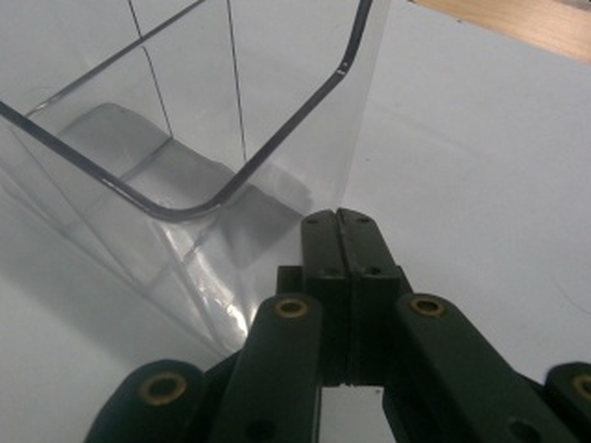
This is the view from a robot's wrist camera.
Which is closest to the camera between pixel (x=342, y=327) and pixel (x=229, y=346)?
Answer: pixel (x=342, y=327)
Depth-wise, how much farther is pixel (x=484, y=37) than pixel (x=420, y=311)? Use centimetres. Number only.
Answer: 15.2
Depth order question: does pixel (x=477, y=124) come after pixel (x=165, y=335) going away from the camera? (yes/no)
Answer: Yes
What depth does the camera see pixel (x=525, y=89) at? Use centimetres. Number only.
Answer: 20.1
